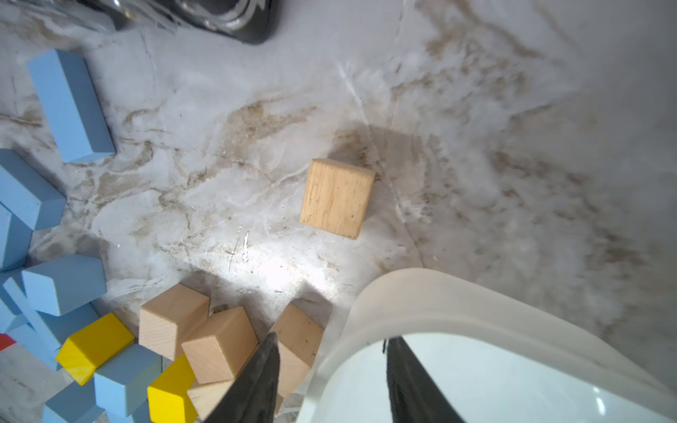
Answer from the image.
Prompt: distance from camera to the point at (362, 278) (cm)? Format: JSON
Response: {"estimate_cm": 14.6}

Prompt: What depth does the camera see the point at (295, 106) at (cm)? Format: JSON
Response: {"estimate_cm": 13.4}

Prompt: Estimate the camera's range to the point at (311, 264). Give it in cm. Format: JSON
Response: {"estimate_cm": 15.2}

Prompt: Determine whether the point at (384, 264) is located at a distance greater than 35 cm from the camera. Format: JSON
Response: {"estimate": false}

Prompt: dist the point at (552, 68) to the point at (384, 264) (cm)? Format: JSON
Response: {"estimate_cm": 11.8}

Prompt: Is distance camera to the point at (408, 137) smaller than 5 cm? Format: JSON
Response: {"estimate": false}

